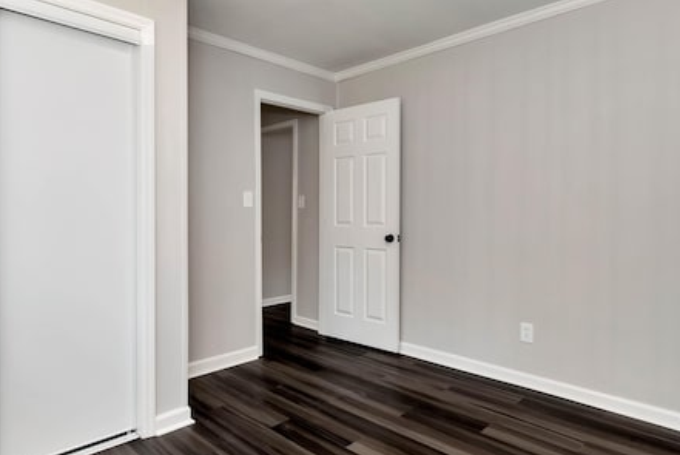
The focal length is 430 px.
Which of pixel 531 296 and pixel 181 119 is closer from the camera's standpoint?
pixel 181 119

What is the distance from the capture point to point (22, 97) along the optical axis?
1805 mm

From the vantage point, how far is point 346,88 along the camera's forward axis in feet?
13.2

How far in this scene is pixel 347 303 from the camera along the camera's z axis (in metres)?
3.89

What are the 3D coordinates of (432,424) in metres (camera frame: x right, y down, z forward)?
(0.49, 1.07, 2.47)

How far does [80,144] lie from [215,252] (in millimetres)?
1375

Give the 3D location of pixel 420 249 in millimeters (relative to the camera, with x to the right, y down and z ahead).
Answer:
(630, 164, 3537)

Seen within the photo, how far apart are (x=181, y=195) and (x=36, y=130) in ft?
2.39

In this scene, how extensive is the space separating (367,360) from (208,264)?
1440 mm

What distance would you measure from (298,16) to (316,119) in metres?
1.38

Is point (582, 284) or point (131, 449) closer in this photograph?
point (131, 449)

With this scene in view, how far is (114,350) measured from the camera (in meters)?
2.16

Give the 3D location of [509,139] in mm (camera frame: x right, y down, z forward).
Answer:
(1154, -612, 3031)

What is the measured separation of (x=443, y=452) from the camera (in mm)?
2197

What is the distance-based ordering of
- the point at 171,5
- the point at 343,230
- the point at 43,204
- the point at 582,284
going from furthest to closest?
the point at 343,230
the point at 582,284
the point at 171,5
the point at 43,204

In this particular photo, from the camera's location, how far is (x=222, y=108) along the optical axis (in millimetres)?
3193

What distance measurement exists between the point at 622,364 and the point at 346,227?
212 centimetres

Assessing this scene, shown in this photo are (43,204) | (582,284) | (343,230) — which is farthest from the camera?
(343,230)

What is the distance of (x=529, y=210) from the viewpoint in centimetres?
297

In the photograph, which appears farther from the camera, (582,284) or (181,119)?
(582,284)

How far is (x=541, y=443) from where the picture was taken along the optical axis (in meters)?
2.32

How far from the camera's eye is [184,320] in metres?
2.36

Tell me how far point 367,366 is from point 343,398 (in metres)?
0.61
